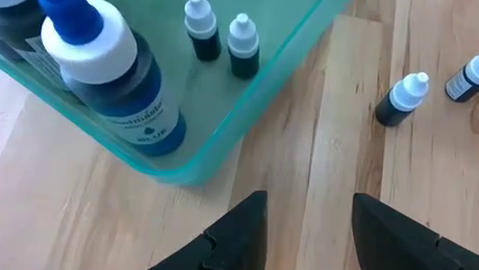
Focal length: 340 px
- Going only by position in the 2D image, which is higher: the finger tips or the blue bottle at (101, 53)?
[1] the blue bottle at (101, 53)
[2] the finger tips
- [1] the blue bottle at (101, 53)
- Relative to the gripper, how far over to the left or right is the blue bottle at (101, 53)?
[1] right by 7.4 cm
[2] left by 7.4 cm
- [2] left by 7.4 cm
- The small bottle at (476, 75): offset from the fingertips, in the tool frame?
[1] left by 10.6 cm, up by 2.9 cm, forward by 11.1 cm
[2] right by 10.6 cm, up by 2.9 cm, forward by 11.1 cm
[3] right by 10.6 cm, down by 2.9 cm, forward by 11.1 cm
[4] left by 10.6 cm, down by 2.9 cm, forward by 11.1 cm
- [2] right by 10.6 cm, up by 2.9 cm, forward by 11.1 cm
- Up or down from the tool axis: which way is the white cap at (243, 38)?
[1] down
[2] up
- [2] up
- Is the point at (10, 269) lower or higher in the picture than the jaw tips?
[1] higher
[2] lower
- [2] lower
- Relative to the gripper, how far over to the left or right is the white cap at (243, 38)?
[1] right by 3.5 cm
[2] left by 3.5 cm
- [2] left by 3.5 cm
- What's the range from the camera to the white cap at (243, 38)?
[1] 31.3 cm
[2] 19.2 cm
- [2] 19.2 cm
